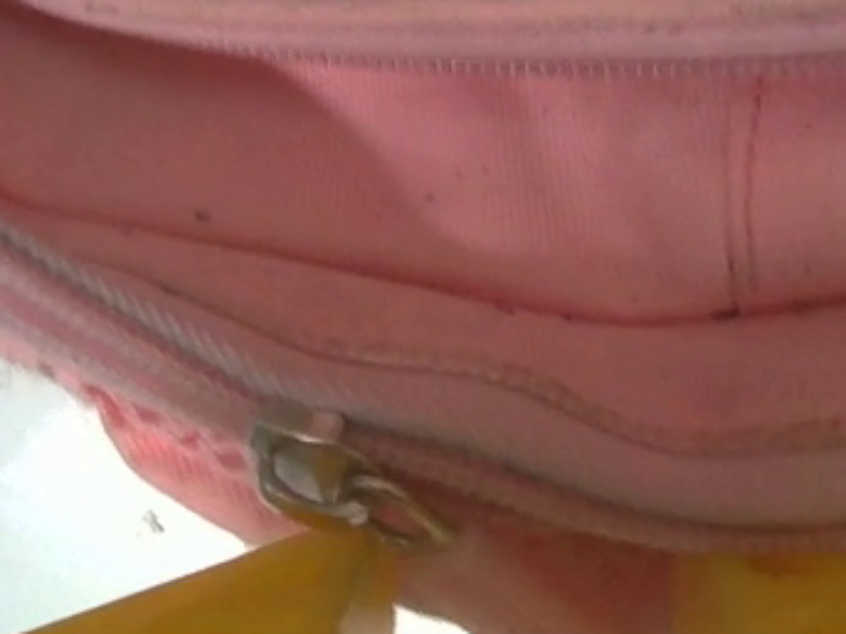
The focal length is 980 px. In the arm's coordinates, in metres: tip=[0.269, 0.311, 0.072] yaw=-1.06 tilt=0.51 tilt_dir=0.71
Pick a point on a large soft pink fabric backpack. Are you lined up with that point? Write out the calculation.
Large soft pink fabric backpack: at (667, 80)
Going straight down, the gripper lands at: (531, 567)
Gap right in the image ≈ 0.013 m
Gap up in the image ≈ 0.044 m
Image right, in the arm's axes = (cos(yaw), sin(yaw)) = (cos(-1.06), sin(-1.06)) = (0.489, -0.872)
Image up, in the arm's axes = (-sin(yaw), cos(yaw)) = (0.872, 0.489)
Move = gap right × image right + gap up × image up = 0.013 × (0.489, -0.872) + 0.044 × (0.872, 0.489) = (0.045, 0.010) m
Goal = tip + move = (0.269, 0.311) + (0.045, 0.010) = (0.314, 0.321) m
Length of the move = √(0.045² + 0.010²) = 0.046 m
Lined up (within 0.02 m)? 0.046 ≥ 0.02, so no
